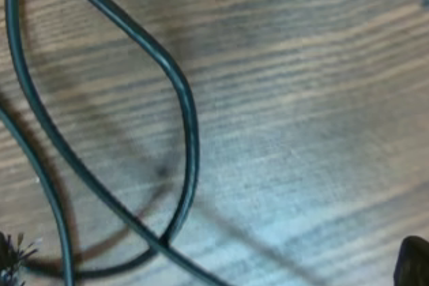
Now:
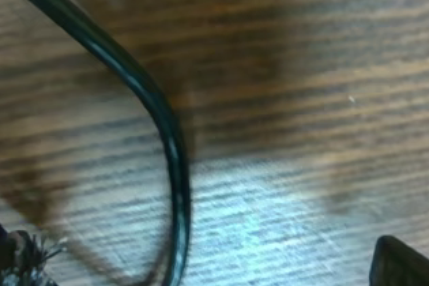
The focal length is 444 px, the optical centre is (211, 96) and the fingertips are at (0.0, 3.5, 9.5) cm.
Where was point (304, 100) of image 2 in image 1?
[271, 59]
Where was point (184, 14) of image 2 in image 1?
[194, 9]
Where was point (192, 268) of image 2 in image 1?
[205, 178]
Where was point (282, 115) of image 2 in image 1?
[258, 69]
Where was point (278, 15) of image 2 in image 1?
[251, 7]
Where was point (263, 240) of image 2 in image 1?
[252, 156]
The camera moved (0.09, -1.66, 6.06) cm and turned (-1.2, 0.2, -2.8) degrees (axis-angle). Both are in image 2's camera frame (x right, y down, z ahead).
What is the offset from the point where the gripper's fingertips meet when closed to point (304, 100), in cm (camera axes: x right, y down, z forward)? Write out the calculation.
Same point in image 1: (271, 59)
Lens distortion: small
With the camera's turn undone = (271, 59) rotated by (1.2, -0.2, 2.8) degrees = (272, 53)
Disparity in y = 53 − 100 = -47 px
Pixels from centre = 53 − 96 = -43 px
Depth = (focal length × move down − pixels from centre × move ahead) / disparity = (444 × (-1.66) − (-43) × 6.06) / (-47) = (-737.04 − (-260.58)) / (-47) = -476.46 / (-47) = 10.1 cm
Right of the camera = (x − centre x) × depth / focal length = (304 − 211) × 10.1 / 444 = 2.1 cm
Down from the camera = (y − centre y) × depth / focal length = (100 − 96) × 10.1 / 444 = 0.1 cm
Offset = (right, down, depth) − fingertips = (2.1, 0.1, 10.1) − (0.0, 3.5, 9.5) = (2.1, -3.4, 0.6) cm
Between the fingers? no
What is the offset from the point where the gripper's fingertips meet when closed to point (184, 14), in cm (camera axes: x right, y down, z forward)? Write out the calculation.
Same point in image 1: (194, 9)
Lens distortion: small
With the camera's turn undone = (194, 9) rotated by (1.2, -0.2, 2.8) degrees = (197, -1)
Disparity in y = -1 − 14 = -15 px
Pixels from centre = -1 − 96 = -97 px
Depth = (focal length × move down − pixels from centre × move ahead) / disparity = (444 × (-1.66) − (-97) × 6.06) / (-15) = (-737.04 − (-587.82)) / (-15) = -149.22 / (-15) = 9.9 cm
Right of the camera = (x − centre x) × depth / focal length = (184 − 211) × 9.9 / 444 = -0.6 cm
Down from the camera = (y − centre y) × depth / focal length = (14 − 96) × 9.9 / 444 = -1.8 cm
Offset = (right, down, depth) − fingertips = (-0.6, -1.8, 9.9) − (0.0, 3.5, 9.5) = (-0.6, -5.3, 0.4) cm
Between the fingers? no
